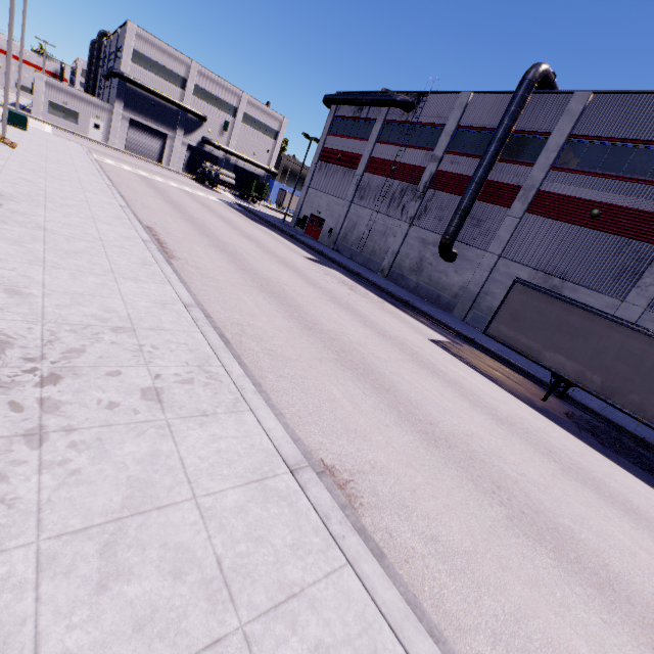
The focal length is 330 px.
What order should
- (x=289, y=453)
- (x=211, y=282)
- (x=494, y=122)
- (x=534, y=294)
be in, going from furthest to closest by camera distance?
1. (x=494, y=122)
2. (x=534, y=294)
3. (x=211, y=282)
4. (x=289, y=453)

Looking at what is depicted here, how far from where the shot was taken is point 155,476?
352 centimetres

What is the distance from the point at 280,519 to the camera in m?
3.63

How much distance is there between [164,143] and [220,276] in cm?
5074

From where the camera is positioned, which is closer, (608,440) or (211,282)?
(211,282)

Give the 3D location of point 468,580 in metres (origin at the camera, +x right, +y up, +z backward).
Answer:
(1.81, -3.24, -4.17)

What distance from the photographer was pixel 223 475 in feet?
12.7

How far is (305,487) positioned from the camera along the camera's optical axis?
413cm

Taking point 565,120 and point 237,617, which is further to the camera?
point 565,120

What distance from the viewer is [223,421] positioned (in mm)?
4680

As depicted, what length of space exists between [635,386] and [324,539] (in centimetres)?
1298

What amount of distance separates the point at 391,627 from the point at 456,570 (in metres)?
1.64

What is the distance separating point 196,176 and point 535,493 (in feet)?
201

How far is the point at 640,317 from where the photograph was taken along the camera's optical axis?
16734 mm

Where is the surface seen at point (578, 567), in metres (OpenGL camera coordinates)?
(4.00, -3.82, -5.19)

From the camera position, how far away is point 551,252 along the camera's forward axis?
19.8m

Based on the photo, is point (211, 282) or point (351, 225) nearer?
point (211, 282)

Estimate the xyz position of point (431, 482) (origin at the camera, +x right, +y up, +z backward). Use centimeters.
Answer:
(182, -271, -569)

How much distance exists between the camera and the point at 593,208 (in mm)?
18500

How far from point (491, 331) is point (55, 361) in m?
15.3

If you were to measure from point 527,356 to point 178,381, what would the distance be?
13.7 m

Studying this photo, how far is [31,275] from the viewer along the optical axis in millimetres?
6254

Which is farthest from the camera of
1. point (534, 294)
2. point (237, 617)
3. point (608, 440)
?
point (534, 294)
